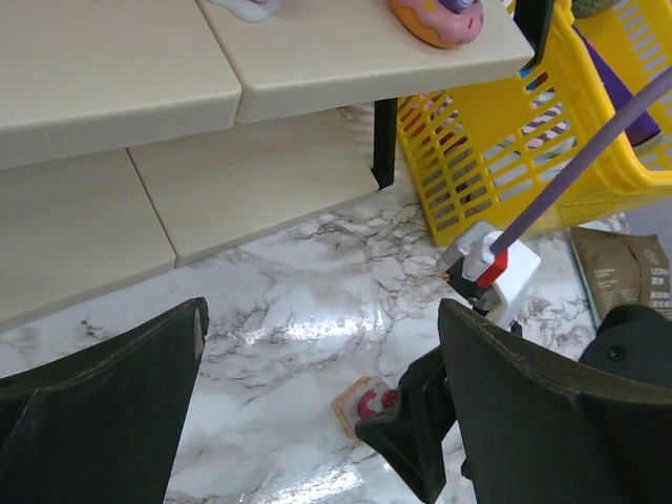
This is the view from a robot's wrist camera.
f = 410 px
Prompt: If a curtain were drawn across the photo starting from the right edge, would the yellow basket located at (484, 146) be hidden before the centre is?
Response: Yes

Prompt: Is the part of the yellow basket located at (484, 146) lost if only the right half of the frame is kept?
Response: No

